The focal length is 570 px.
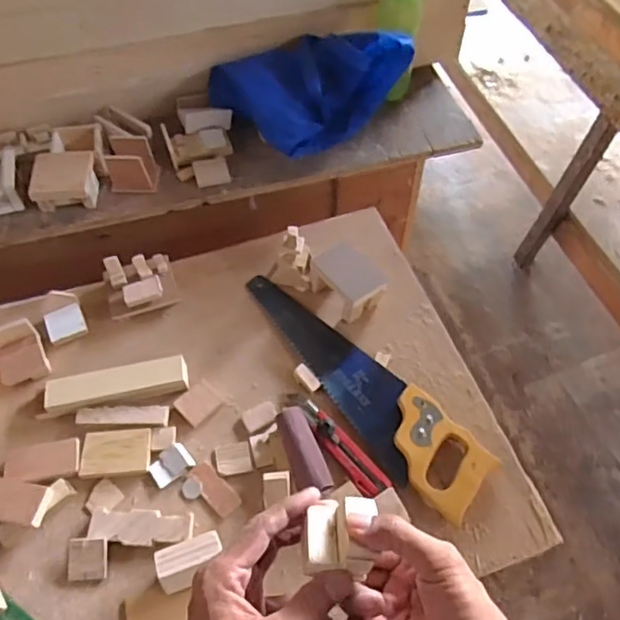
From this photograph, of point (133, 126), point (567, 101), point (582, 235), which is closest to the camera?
point (133, 126)

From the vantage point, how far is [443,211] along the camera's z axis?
1876 mm

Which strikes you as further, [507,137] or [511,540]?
[507,137]

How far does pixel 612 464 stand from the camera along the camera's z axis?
1.46 m

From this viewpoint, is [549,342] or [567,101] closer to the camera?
[549,342]

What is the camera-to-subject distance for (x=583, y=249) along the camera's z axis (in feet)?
5.04

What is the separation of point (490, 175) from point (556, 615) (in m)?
1.33

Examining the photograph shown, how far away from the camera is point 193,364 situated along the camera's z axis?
74.5 cm

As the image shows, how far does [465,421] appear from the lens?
70.3cm

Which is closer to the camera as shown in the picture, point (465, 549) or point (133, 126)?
point (465, 549)

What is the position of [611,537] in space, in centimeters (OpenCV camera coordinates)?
(71.2, 53.8, 135.8)

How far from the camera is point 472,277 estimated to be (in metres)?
1.76

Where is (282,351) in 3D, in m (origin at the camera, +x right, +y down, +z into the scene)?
(-0.037, 0.055, 0.761)

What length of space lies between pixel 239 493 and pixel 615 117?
46.55 inches

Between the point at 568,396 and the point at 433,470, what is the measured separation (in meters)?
1.06

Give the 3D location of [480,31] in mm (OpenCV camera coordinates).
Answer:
(676, -1102, 2273)

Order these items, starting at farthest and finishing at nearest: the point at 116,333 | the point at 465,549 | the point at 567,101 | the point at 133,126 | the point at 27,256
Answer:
the point at 567,101
the point at 27,256
the point at 133,126
the point at 116,333
the point at 465,549

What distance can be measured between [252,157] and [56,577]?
665mm

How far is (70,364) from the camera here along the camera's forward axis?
0.75 meters

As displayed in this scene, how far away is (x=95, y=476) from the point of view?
2.170 feet

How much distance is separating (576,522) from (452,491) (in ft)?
3.11

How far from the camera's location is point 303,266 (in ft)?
2.60

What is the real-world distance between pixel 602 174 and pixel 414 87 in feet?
3.95
